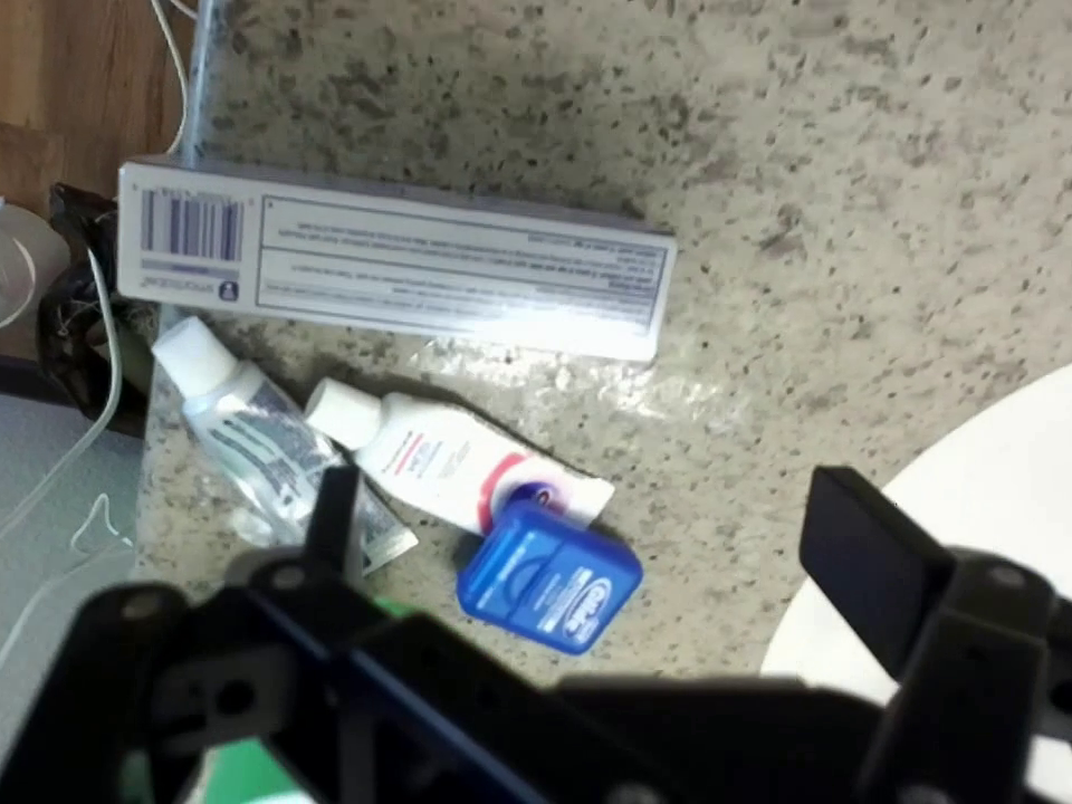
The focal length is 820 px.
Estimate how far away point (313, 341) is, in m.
0.248
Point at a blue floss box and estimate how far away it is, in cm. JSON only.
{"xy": [552, 576], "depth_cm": 25.3}
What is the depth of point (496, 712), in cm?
8.3
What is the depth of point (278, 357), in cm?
24.9
